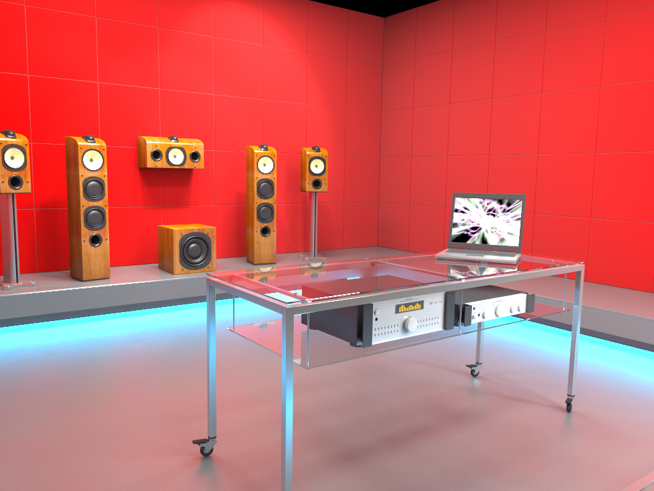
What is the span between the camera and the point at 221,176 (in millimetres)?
5239

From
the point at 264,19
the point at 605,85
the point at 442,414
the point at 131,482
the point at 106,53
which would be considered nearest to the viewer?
the point at 131,482

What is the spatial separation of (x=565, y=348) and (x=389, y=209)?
303 cm

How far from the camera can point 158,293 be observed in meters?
4.20

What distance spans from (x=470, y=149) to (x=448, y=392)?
3.09m

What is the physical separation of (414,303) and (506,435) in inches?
31.7

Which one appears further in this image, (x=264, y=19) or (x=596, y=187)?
(x=264, y=19)

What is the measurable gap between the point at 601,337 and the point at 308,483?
103 inches

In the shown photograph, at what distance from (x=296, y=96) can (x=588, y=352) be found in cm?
358

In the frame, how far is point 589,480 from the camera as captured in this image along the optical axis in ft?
6.54

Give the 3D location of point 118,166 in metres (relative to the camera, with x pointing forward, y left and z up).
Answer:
(4.69, 1.73, 0.65)

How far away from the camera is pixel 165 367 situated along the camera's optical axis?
10.1 feet

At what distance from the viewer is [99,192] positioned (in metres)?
4.11

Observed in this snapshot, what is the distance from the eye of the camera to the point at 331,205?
6016 mm

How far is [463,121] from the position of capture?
5347mm

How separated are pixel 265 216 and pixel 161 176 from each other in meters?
0.96

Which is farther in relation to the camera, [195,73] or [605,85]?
[195,73]

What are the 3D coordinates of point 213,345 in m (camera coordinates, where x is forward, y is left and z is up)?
(2.06, 0.41, -0.36)

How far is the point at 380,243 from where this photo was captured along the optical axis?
641cm

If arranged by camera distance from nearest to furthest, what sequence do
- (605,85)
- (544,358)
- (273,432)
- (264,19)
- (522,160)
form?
1. (273,432)
2. (544,358)
3. (605,85)
4. (522,160)
5. (264,19)

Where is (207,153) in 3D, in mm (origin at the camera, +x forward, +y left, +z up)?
(5133, 1085, 831)

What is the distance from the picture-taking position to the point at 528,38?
4.74m

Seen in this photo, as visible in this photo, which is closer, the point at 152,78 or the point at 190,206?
the point at 152,78
